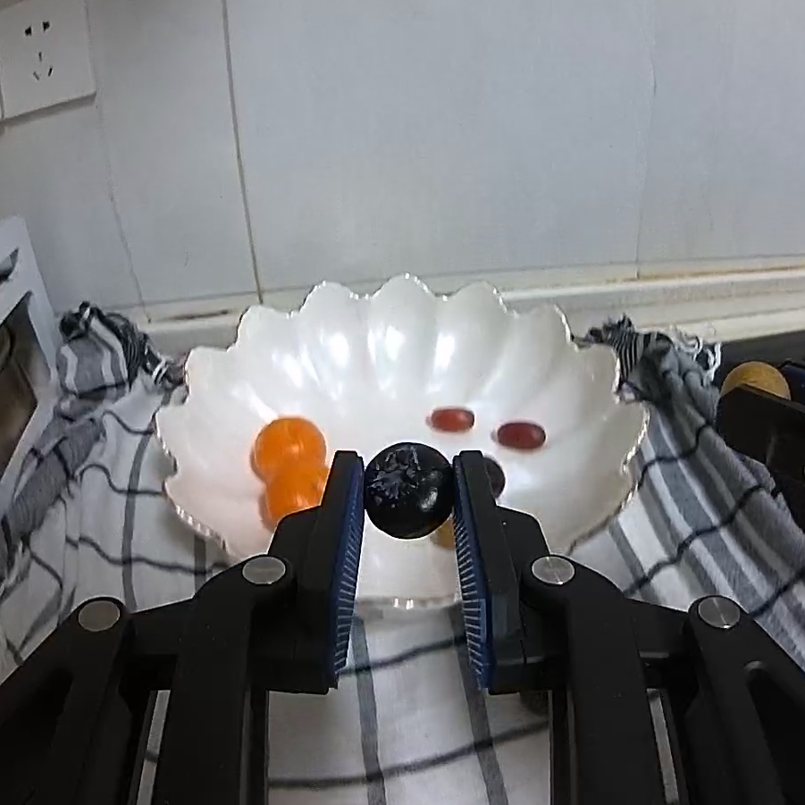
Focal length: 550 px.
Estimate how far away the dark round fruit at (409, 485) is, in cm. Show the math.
Real span ≈ 2.2 cm
Endpoints: (409, 442), (409, 538)
Apparent span = 538 − 442 = 96 px
Depth = focal length × real span ÷ apparent span = 550 × 2.2 ÷ 96 = 12.6 cm
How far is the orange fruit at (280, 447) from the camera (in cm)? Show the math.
Real span ≈ 4.7 cm
Endpoints: (250, 457), (322, 434)
Apparent span = √((322 − 250)² + (457 − 434)²) = 76 px
Depth = focal length × real span ÷ apparent span = 550 × 4.7 ÷ 76 = 34.0 cm
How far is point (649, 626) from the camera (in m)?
0.07
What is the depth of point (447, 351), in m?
0.43
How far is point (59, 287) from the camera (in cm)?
41.4
